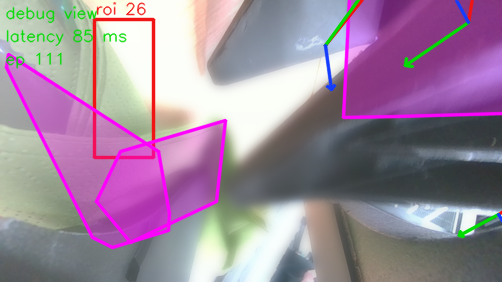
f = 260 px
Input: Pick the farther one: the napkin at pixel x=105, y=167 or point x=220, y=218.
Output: point x=220, y=218
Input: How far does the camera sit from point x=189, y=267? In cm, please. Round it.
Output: 11
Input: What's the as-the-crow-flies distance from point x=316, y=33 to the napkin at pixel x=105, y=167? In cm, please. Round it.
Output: 9
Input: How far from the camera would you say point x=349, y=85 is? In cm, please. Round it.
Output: 5
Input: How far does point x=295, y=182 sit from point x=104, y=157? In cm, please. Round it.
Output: 6
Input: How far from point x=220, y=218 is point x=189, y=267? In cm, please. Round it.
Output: 4
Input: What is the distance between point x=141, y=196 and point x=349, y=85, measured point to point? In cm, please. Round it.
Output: 9
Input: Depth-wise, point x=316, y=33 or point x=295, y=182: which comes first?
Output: point x=295, y=182
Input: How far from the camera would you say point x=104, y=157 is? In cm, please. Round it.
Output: 8
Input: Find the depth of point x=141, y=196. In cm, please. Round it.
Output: 10
